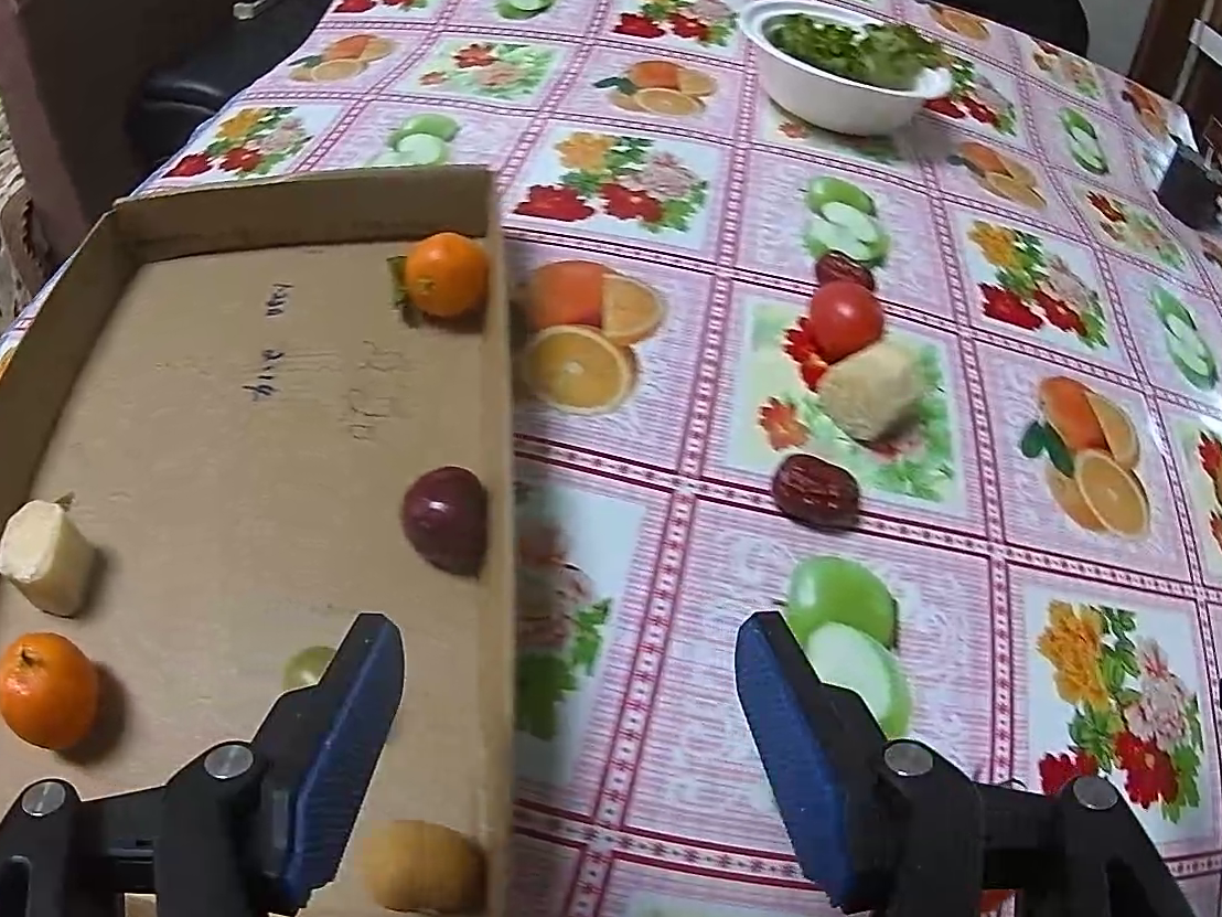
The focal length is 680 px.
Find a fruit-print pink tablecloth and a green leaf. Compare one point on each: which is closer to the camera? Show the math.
Fruit-print pink tablecloth: at (690, 542), depth ≈ 22.1 cm
Green leaf: at (404, 300), depth ≈ 26.6 cm
Compare the depths: 22.1 < 26.6
Closer to the camera: fruit-print pink tablecloth
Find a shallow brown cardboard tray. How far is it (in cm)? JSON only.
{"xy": [496, 499], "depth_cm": 19.5}
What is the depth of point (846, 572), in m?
0.213
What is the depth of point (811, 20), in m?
0.372
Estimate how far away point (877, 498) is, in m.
0.231
